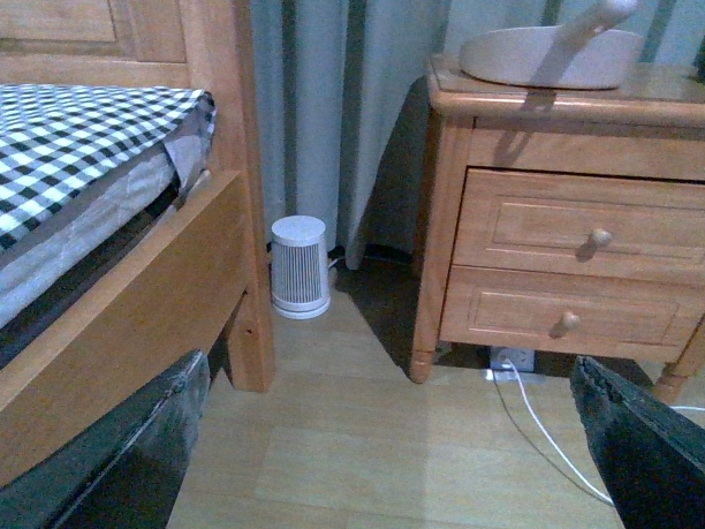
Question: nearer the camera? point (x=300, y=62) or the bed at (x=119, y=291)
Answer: bed at (x=119, y=291)

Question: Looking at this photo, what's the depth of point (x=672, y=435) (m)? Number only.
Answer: 0.075

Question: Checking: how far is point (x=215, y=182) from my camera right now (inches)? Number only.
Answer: 20.8

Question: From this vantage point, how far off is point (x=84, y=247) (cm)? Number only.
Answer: 33.1

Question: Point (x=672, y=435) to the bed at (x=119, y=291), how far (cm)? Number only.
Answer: 34.1

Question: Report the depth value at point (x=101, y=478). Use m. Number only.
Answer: 0.065

